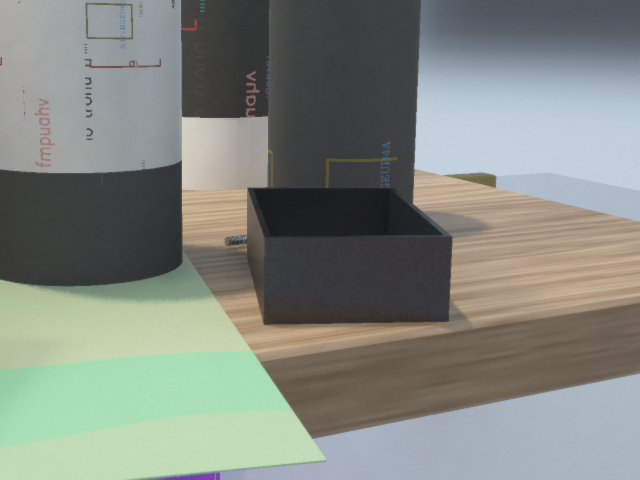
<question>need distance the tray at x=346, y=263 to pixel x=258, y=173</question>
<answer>around 0.268 m</answer>
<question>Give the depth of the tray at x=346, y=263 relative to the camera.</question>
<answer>around 0.325 m</answer>
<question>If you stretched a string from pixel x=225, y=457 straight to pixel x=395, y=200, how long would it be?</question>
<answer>around 0.198 m</answer>
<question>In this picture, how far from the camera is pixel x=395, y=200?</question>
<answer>around 0.406 m</answer>
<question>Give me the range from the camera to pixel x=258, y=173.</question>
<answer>around 0.585 m</answer>
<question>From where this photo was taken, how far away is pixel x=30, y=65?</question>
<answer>around 0.350 m</answer>
